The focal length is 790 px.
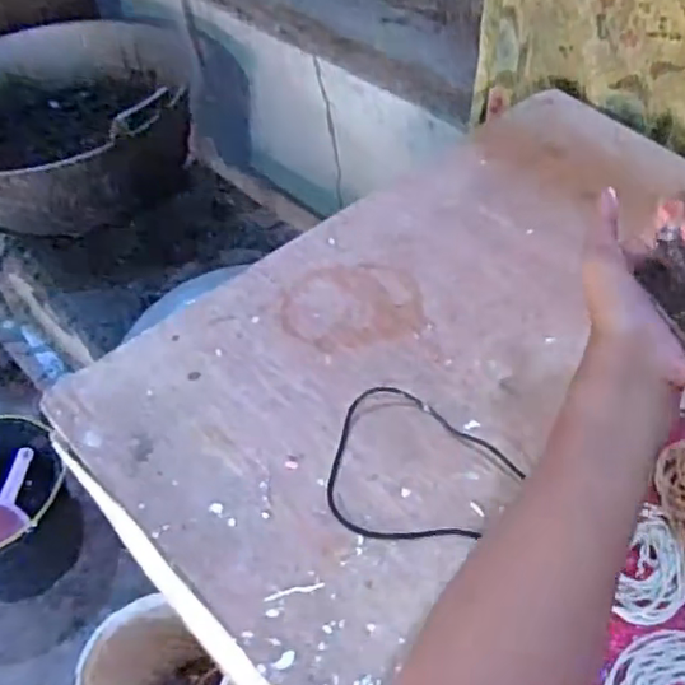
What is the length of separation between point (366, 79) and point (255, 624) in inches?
37.48

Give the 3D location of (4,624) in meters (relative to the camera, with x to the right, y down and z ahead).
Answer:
(-0.658, 0.561, 1.667)

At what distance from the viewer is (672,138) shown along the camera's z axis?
90.1 centimetres

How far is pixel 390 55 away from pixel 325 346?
2.380ft

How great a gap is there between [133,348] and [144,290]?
2.044 ft

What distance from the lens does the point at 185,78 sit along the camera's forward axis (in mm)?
1693

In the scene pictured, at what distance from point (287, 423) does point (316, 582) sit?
142 mm

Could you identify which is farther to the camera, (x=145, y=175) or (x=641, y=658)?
(x=145, y=175)

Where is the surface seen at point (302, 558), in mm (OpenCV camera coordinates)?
(-26, 157, 580)

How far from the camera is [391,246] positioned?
763 mm

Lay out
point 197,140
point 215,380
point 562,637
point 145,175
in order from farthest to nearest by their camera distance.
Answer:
point 197,140 → point 145,175 → point 215,380 → point 562,637

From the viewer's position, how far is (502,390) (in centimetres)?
63.8

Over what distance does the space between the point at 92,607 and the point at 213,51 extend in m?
1.206

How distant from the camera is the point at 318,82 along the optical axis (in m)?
1.404

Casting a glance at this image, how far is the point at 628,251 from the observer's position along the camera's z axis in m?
0.440

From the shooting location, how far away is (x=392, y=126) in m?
1.285

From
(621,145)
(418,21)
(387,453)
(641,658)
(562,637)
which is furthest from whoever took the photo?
(418,21)

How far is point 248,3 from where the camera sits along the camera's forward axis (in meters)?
1.521

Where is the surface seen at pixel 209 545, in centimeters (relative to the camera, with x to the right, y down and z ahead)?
(-9.4, 14.9, 59.4)

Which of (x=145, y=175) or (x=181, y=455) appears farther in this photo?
(x=145, y=175)

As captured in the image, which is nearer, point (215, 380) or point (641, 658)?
point (641, 658)

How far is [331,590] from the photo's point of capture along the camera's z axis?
1.837 ft

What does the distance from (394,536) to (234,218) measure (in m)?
0.984
